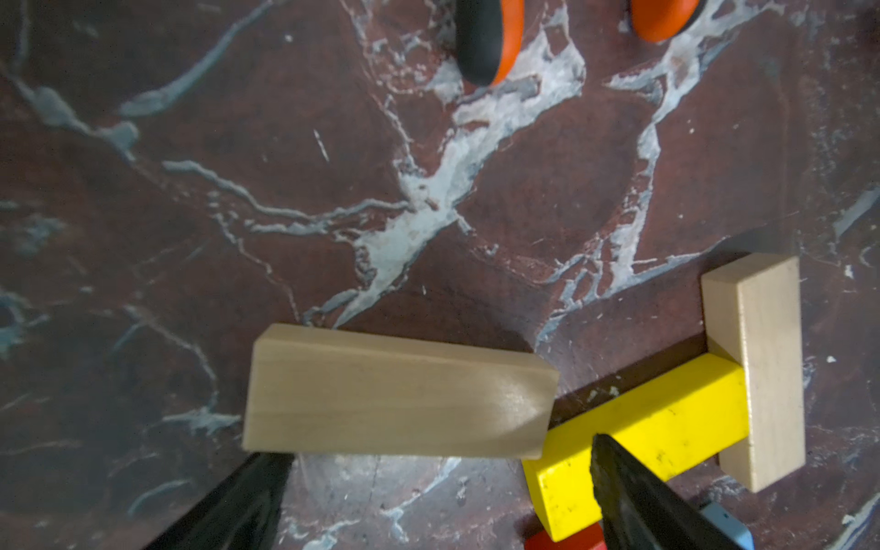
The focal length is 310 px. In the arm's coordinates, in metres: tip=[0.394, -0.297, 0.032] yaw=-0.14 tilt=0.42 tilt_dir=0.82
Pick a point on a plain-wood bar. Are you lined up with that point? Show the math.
Plain-wood bar: at (400, 394)
Spot straight below the gripper: (439, 449)
Error right in the picture ≈ -0.013 m
Error up in the picture ≈ 0.018 m
Picture right, in the arm's axes = (cos(yaw), sin(yaw)) = (cos(-0.14), sin(-0.14)) = (0.990, -0.140)
Picture up, in the arm's axes = (-sin(yaw), cos(yaw)) = (0.140, 0.990)
Move = error right * picture right + error up * picture up = -0.013 * (0.990, -0.140) + 0.018 * (0.140, 0.990) = (-0.010, 0.020) m
New position = tip + move = (0.394, -0.297) + (-0.010, 0.020) = (0.384, -0.277) m
Length of the move = sqrt((-0.010)^2 + 0.020^2) = 0.022 m
Lined up (within 0.02 m)? 0.022 >= 0.02, so no
